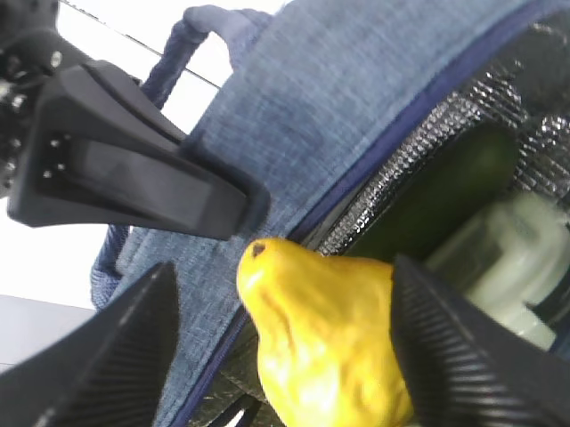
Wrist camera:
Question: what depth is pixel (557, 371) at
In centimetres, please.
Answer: 6.9 cm

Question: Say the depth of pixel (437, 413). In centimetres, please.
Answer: 9.0 cm

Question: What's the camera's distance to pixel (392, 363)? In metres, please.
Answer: 0.118 m

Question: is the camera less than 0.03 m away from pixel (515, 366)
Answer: No

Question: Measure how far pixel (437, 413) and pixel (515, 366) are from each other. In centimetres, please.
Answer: 2.6 cm

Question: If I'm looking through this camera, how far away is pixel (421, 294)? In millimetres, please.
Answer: 97 mm

